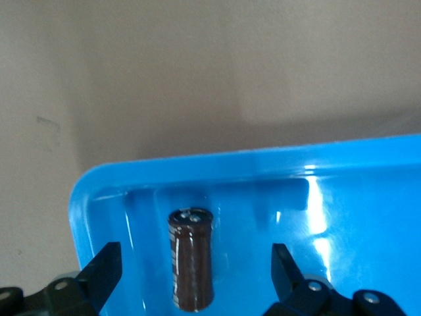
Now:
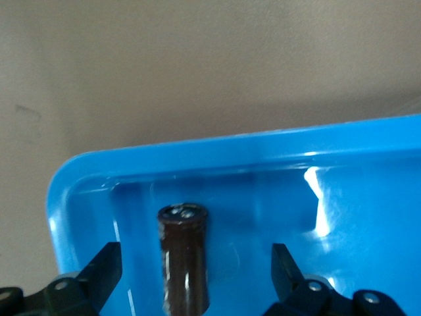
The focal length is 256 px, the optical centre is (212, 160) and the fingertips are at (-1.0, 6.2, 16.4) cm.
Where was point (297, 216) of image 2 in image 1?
[296, 219]
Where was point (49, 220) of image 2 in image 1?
[71, 222]
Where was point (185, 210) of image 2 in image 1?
[192, 214]
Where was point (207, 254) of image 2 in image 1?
[212, 254]
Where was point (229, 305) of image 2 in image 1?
[231, 299]
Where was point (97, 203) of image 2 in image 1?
[114, 207]
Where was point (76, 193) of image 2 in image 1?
[95, 199]
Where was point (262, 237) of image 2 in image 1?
[263, 238]
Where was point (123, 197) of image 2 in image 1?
[136, 202]
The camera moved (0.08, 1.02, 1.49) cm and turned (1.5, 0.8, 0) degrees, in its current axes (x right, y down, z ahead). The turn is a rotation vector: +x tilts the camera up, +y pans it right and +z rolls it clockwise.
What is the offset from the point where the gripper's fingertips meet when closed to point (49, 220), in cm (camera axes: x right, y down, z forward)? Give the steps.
Match in image 1: (71, 222)
Lens distortion: small
Corrected for the turn = (71, 222) rotated by (-1.5, -0.8, 0) degrees = (65, 230)
Disparity in x = 65 - 49 = 16 px
Pixels from centre = 65 - 212 = -147 px
Depth = (focal length · move right - pixels from centre · move ahead) / disparity = (256 · 0.08 - (-147) · 1.49) / 16 = (20.48 - (-219.03)) / 16 = 239.51 / 16 = 15.0 cm
Right of the camera ≈ -9.7 cm
Down from the camera ≈ 3.5 cm
From the fingertips = (right, down, depth) - fingertips = (-9.7, 3.5, 15.0) - (-1.0, 6.2, 16.4) = (-8.7, -2.7, -1.4) cm
Between the fingers? no
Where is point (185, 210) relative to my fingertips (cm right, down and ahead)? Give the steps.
Match in image 1: (192, 214)
Lens distortion: small
Corrected for the turn = (192, 214) rotated by (-1.5, -0.8, 0) degrees = (188, 221)
Disparity in y = 221 - 210 = 11 px
Pixels from centre = 221 - 160 = 61 px
Depth = (focal length · move down - pixels from centre · move ahead) / disparity = (256 · 1.02 - 61 · 1.49) / 11 = (261.12 - 90.89) / 11 = 170.23 / 11 = 15.5 cm
Right of the camera = (x - centre x) · depth / focal length = (185 - 212) · 15.5 / 256 = -1.6 cm
Down from the camera = (y - centre y) · depth / focal length = (210 - 160) · 15.5 / 256 = 3.0 cm
From the fingertips = (right, down, depth) - fingertips = (-1.6, 3.0, 15.5) - (-1.0, 6.2, 16.4) = (-0.6, -3.2, -0.9) cm
Between the fingers? no
